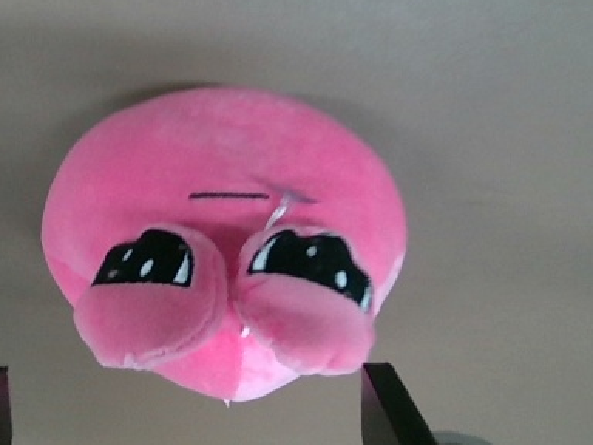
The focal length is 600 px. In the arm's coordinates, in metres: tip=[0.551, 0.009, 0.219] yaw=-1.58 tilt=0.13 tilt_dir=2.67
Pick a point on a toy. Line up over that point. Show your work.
Toy: at (224, 234)
Spot straight below the gripper: (199, 305)
Gap right in the image ≈ 0.007 m
Gap up in the image ≈ 0.010 m
Image right, in the arm's axes = (cos(yaw), sin(yaw)) = (cos(-1.58), sin(-1.58)) = (-0.009, -1.000)
Image up, in the arm's axes = (-sin(yaw), cos(yaw)) = (1.000, -0.009)
Move = gap right × image right + gap up × image up = 0.007 × (-0.009, -1.000) + 0.010 × (1.000, -0.009) = (0.010, -0.007) m
New position = tip + move = (0.551, 0.009) + (0.010, -0.007) = (0.561, 0.002) m
Length of the move = √(0.010² + (-0.007)²) = 0.012 m
Lined up already (within 0.02 m)? 0.012 < 0.02, so yes
